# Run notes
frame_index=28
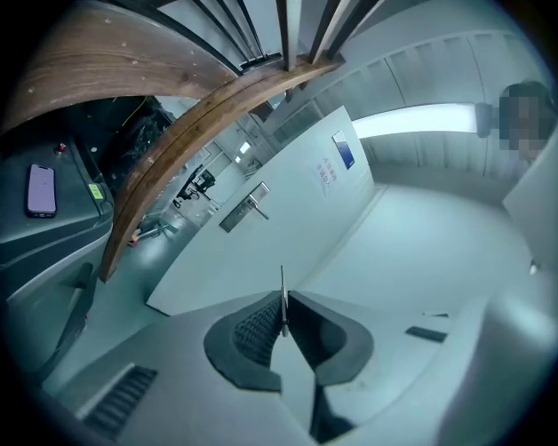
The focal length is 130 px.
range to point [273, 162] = 70.8 cm
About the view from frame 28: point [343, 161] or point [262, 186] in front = point [262, 186]
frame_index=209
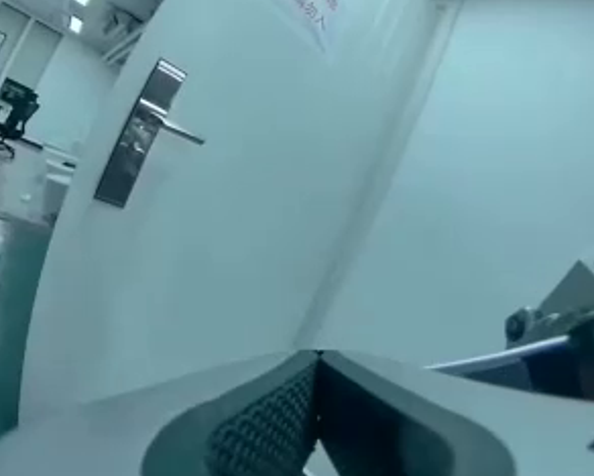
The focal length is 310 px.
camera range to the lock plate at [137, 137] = 60.2 cm
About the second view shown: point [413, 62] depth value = 104.1 cm
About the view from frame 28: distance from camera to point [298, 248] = 96.7 cm
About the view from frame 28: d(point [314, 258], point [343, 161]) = 79.9 cm
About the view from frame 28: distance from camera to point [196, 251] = 68.4 cm
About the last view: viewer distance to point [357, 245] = 112.4 cm
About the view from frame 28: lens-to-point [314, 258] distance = 106.7 cm
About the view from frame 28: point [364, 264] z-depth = 86.7 cm
